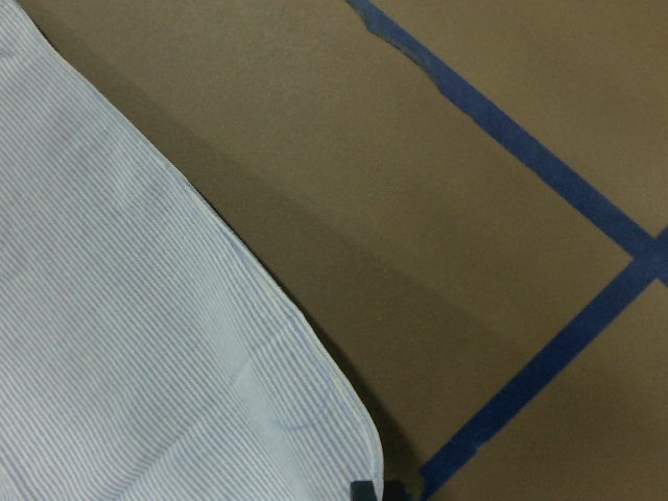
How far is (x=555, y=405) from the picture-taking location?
179 mm

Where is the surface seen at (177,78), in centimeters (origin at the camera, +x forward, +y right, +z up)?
(21.8, -7.1, 7.7)

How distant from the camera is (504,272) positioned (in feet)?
0.61

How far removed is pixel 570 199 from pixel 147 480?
0.673 ft

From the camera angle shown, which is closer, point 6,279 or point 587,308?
point 587,308

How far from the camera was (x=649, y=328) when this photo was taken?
0.570ft

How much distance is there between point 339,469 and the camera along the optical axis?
17.6cm

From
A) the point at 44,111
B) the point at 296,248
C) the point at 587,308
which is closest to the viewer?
the point at 587,308

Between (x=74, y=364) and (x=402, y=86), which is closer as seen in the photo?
(x=402, y=86)

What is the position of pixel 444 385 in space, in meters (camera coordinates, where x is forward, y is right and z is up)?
(0.187, 0.042, -0.053)

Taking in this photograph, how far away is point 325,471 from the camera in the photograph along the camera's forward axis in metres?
0.18

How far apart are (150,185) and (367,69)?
0.355 ft

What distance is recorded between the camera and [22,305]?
0.746 ft

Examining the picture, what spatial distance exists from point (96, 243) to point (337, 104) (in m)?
0.13

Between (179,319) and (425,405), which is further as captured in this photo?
(179,319)

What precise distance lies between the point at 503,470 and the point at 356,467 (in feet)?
0.18

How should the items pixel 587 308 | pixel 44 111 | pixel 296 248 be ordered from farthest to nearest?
pixel 44 111, pixel 296 248, pixel 587 308

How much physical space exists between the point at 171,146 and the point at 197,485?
145 mm

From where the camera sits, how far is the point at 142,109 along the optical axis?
22.1 cm

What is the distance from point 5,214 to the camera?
0.758 feet

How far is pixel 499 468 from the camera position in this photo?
18.1cm

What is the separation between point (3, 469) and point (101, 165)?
144mm

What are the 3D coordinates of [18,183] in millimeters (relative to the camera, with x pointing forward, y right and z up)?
(231, -152, 32)
